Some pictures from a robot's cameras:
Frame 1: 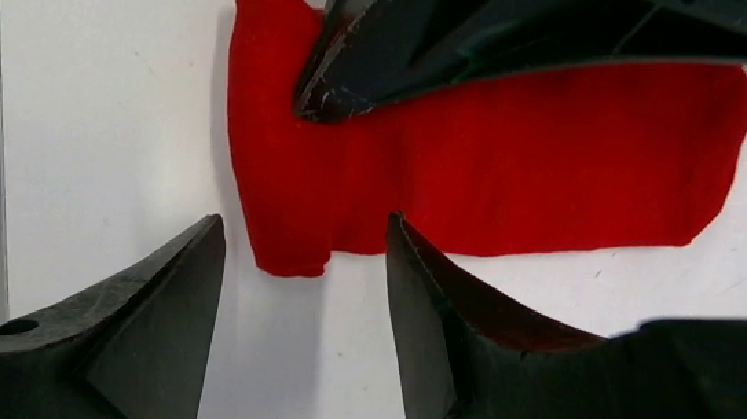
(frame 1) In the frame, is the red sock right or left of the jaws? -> Right.
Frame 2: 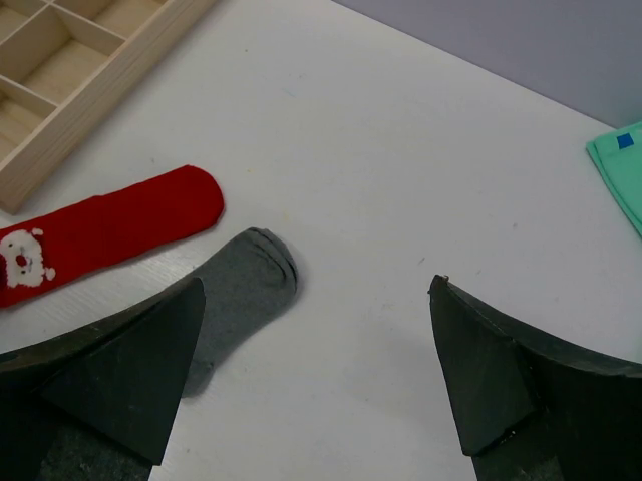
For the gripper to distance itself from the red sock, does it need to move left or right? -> Right.
